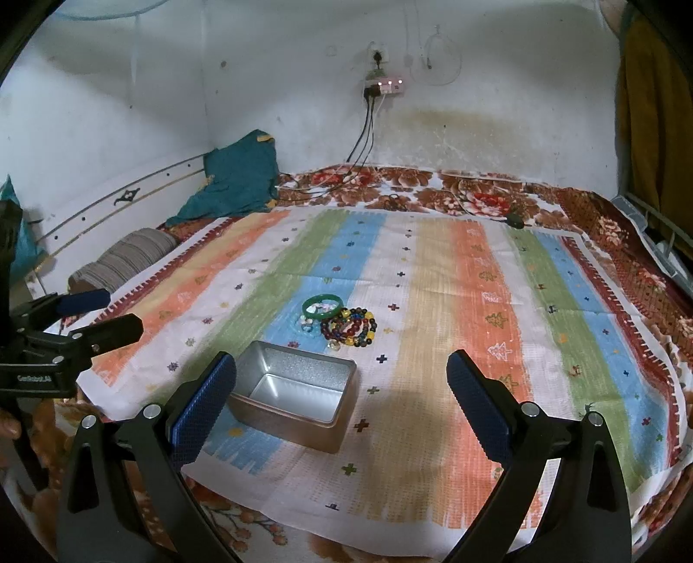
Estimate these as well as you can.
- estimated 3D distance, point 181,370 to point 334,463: 11.2 inches
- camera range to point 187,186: 43.4 inches
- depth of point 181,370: 14.0 inches
